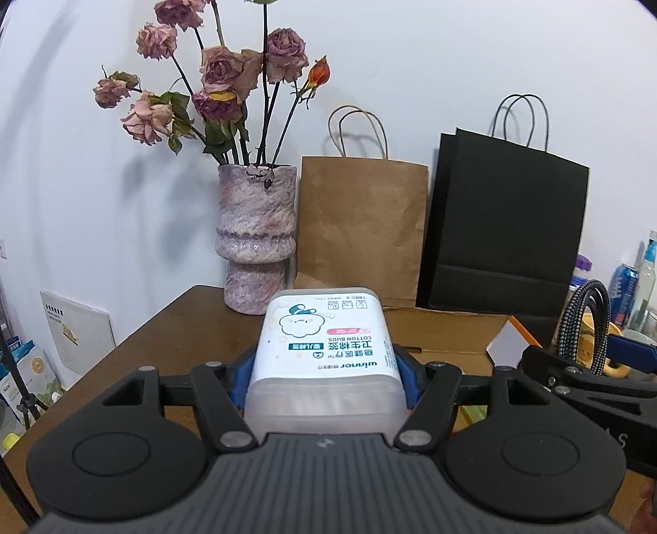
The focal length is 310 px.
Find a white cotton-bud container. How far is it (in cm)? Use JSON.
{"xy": [325, 373], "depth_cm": 11.1}
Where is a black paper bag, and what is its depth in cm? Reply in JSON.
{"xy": [507, 204], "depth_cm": 39.0}
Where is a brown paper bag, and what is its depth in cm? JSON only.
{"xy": [361, 208], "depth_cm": 47.3}
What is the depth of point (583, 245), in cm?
48.4
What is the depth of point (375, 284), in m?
0.491
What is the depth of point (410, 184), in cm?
45.5
